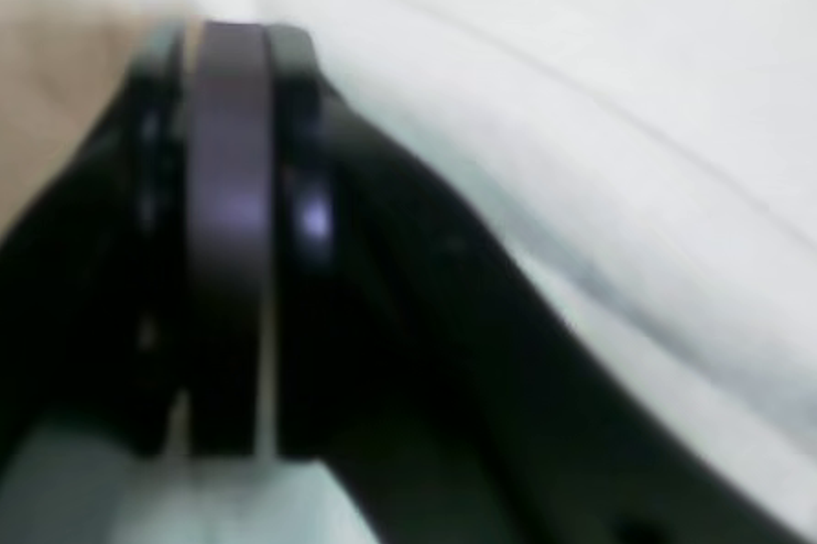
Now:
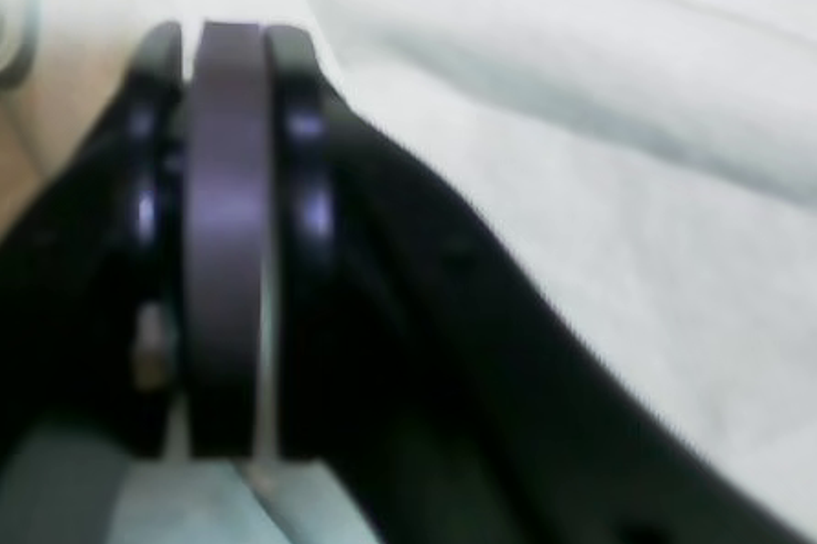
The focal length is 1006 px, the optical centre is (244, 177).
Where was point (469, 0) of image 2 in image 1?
[428, 63]
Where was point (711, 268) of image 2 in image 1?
hidden
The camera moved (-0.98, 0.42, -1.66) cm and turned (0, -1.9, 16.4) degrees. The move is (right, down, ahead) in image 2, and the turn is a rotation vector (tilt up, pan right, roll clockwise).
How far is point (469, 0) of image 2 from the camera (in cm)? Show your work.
Match in image 1: (428, 63)
Lens distortion: small
Corrected for the turn = (428, 63) rotated by (0, 1.9, -16.4) degrees = (422, 10)
Disparity in x = 422 − 469 = -47 px
Pixels from centre = 422 − 244 = 178 px
Depth = (focal length × move right − pixels from centre × move ahead) ÷ disparity = (1006 × (-0.98) − 178 × (-1.66)) ÷ (-47) = (-985.88 − (-295.48)) ÷ (-47) = -690.4 ÷ (-47) = 14.7 cm
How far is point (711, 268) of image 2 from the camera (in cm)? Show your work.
Match in image 1: hidden, so can't triangulate
Depth ≈ 15.5 cm
